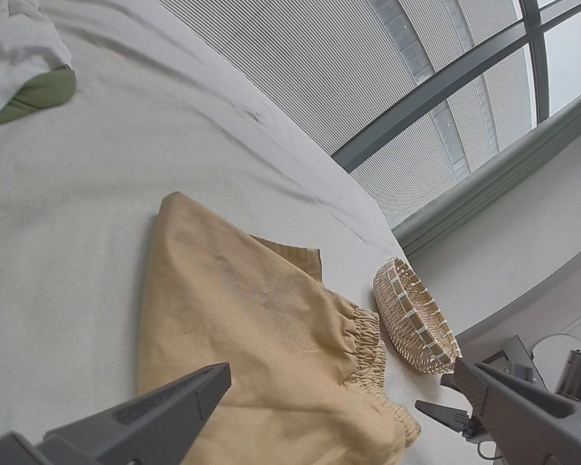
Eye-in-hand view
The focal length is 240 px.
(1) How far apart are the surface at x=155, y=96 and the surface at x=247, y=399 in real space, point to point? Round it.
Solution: 15 inches.
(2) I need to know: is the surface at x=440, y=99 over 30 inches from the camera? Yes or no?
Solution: Yes.
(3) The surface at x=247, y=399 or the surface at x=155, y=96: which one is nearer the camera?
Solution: The surface at x=247, y=399.
